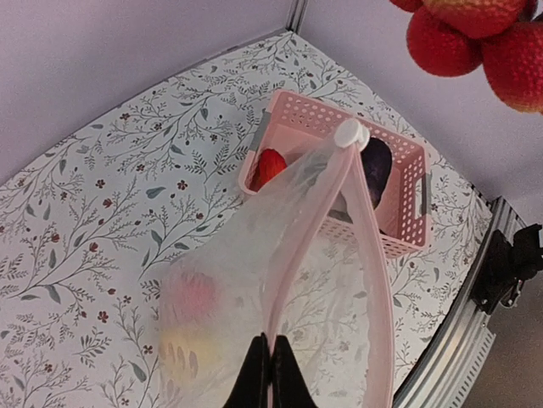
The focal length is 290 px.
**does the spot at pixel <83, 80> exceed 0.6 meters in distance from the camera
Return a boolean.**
false

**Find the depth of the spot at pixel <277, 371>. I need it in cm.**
7.1 centimeters

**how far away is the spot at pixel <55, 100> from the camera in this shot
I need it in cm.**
38.6 centimeters

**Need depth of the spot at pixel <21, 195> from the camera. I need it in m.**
0.382 meters

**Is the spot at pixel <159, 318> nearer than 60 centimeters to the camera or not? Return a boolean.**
true

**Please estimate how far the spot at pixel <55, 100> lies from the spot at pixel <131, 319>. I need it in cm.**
38.2 centimeters

